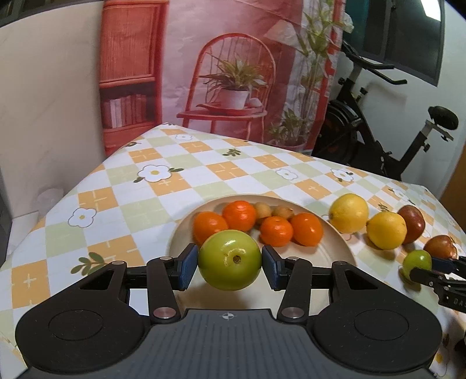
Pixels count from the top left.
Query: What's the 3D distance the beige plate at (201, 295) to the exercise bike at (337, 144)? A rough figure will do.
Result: 142 centimeters
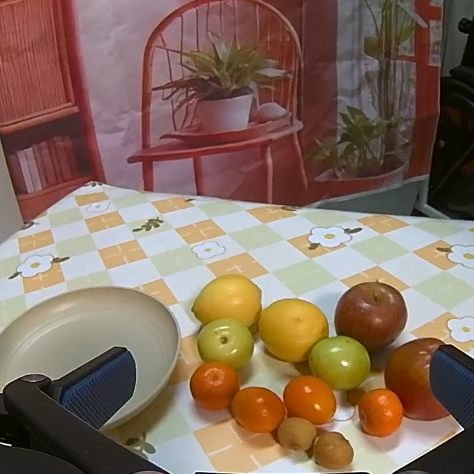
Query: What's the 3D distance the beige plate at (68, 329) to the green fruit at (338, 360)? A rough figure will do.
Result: 28 centimeters
